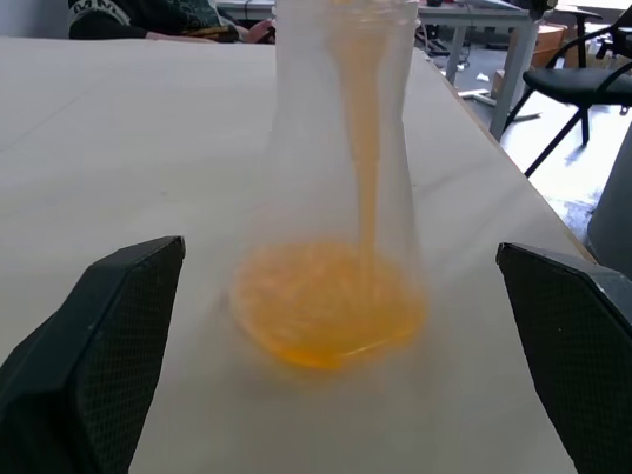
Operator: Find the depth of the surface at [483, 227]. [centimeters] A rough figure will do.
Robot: 28
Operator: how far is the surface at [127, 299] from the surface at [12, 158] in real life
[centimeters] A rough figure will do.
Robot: 33
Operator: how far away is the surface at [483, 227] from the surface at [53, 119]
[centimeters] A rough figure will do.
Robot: 37
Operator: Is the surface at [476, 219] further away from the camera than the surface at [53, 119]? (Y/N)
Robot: N
